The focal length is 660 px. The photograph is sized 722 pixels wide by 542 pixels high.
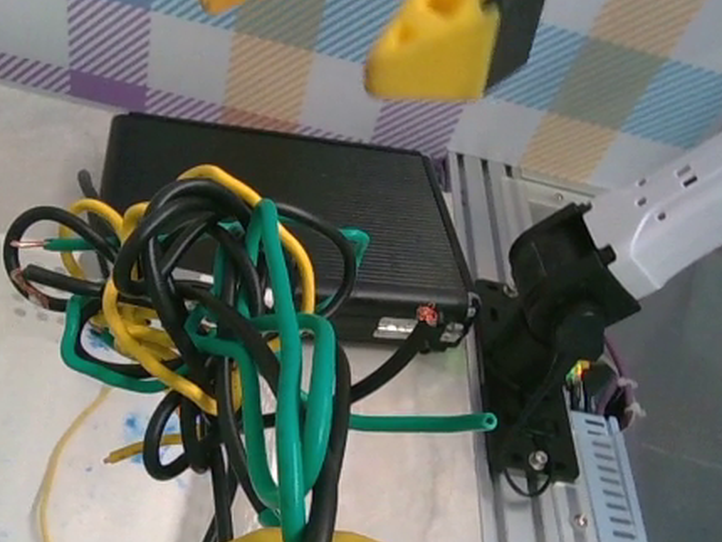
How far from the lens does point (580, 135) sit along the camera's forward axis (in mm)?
778

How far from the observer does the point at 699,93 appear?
2.439ft

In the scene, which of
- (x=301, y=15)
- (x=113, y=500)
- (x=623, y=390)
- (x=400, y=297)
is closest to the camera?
(x=113, y=500)

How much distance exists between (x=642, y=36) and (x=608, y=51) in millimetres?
32

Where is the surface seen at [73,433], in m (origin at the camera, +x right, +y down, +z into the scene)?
(-0.190, 0.107, 0.413)

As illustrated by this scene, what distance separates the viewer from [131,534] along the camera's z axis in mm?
379

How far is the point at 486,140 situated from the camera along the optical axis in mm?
784

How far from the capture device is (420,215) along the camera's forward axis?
578 mm

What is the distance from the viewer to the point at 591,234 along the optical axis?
0.46 metres

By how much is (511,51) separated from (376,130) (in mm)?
575

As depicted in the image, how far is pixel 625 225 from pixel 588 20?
0.34 meters

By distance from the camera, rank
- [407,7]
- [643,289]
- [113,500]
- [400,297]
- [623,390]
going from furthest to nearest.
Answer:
[623,390], [400,297], [643,289], [113,500], [407,7]

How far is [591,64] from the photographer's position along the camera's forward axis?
72.3 centimetres

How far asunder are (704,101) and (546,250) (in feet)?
1.29

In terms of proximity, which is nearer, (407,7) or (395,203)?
(407,7)

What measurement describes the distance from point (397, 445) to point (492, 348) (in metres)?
0.12

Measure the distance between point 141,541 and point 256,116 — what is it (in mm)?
518

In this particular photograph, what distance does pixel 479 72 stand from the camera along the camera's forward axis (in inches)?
7.98

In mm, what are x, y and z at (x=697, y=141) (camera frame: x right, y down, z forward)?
(375, -143, 783)

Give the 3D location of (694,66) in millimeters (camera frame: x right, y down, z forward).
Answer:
(340, -209, 723)

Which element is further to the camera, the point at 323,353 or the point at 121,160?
the point at 121,160

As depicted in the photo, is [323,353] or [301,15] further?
[301,15]

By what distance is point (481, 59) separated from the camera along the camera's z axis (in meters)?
0.20
